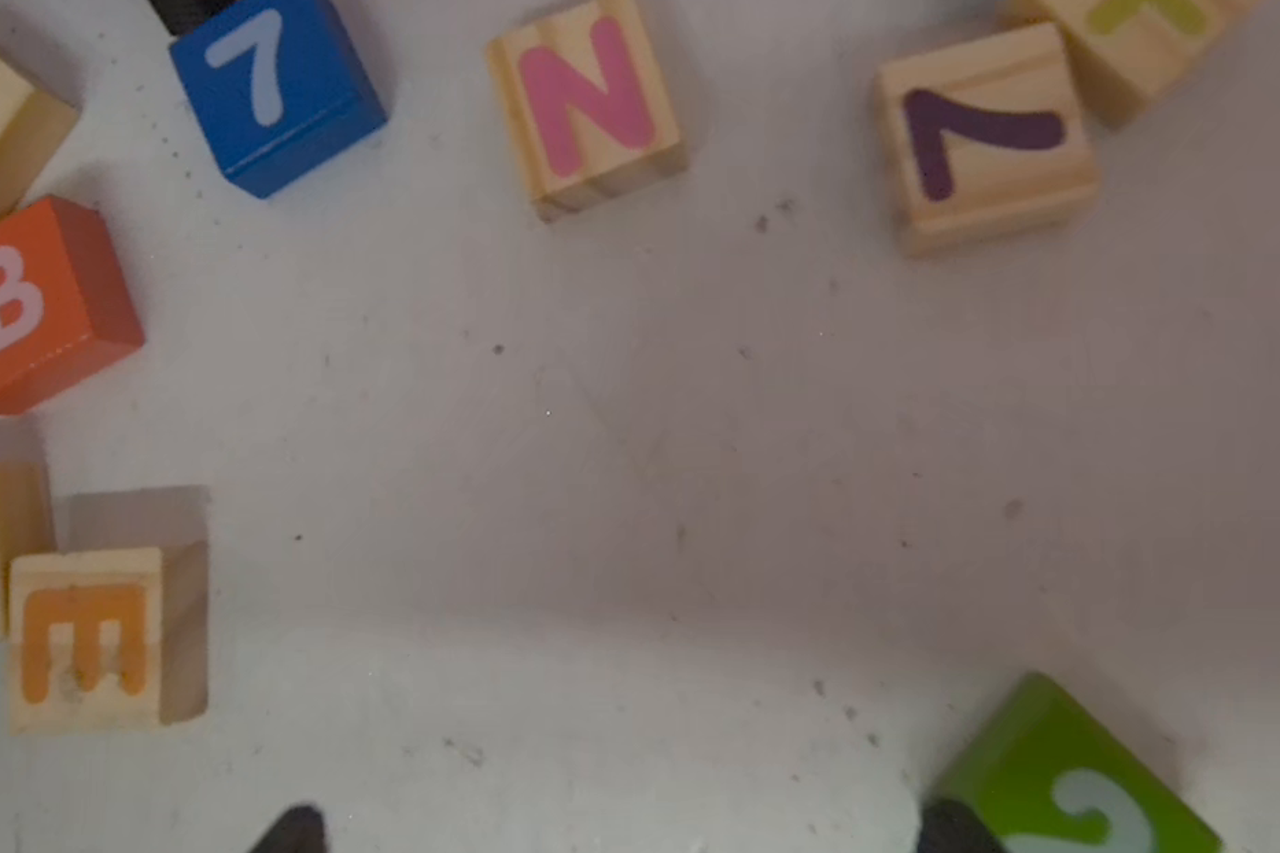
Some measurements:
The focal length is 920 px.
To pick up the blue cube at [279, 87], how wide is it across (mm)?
Roughly 32 mm.

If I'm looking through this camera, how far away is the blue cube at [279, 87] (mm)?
Around 176 mm.

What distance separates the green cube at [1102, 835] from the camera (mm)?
Looks like 137 mm.

